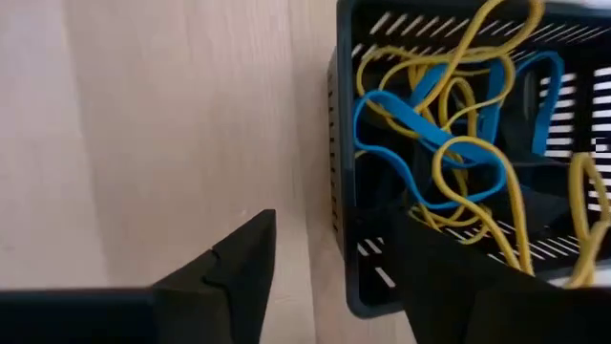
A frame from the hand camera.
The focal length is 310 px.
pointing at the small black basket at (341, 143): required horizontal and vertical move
That's 0.001 metres to the right and 0.029 metres up.

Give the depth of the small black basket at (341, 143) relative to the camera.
The small black basket at (341, 143) sits about 0.100 metres away.

